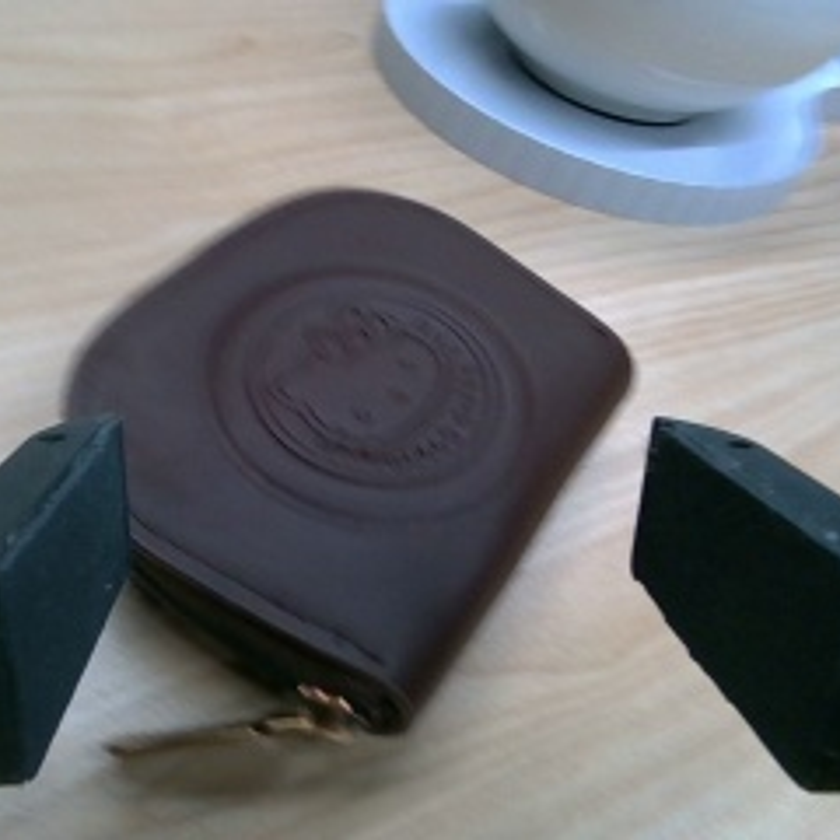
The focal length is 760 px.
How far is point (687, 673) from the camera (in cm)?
15.0
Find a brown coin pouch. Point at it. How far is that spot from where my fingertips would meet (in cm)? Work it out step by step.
Where the fingertips would meet: pixel (376, 471), depth: about 11.4 cm
Brown coin pouch: pixel (358, 386), depth: about 14.3 cm
Ahead = object depth - fingertip depth = 14.3 - 11.4 = 2.9 cm
Right of the fingertips: about -0.1 cm
Down from the fingertips: about -1.4 cm
Distance = sqrt(ahead^2 + right^2 + down^2) = sqrt(2.9^2 + (-0.1)^2 + (-1.4)^2) = 3.2 cm
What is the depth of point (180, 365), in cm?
13.9
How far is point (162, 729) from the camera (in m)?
0.125
